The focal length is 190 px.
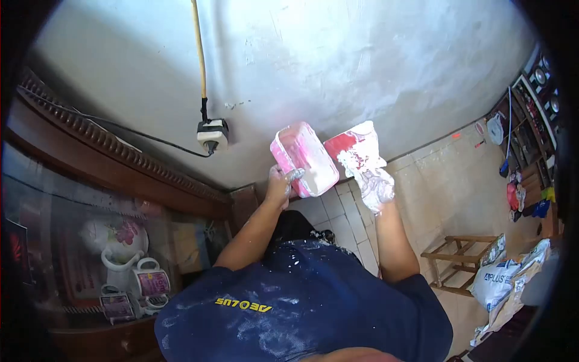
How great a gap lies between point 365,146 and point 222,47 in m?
0.357

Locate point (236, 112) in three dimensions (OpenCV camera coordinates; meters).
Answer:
(-0.126, -0.159, 0.432)

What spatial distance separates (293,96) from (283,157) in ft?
0.534

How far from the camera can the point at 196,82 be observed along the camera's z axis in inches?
11.76

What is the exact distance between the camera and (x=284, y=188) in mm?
418

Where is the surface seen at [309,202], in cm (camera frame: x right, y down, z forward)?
(16.8, 19.9, 138.0)

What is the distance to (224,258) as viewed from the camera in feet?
1.228

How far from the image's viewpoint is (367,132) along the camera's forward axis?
1.167 feet

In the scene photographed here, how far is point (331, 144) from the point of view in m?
0.419

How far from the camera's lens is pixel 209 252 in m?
0.554

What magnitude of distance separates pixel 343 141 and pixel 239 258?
1.143 feet

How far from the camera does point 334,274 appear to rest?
292mm

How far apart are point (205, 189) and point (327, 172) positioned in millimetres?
412

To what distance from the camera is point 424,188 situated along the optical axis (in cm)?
127.5

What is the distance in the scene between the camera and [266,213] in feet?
1.381

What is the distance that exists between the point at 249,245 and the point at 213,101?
13.18 inches

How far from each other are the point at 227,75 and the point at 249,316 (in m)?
0.414

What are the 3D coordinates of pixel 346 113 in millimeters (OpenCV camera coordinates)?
(207, -216, 598)
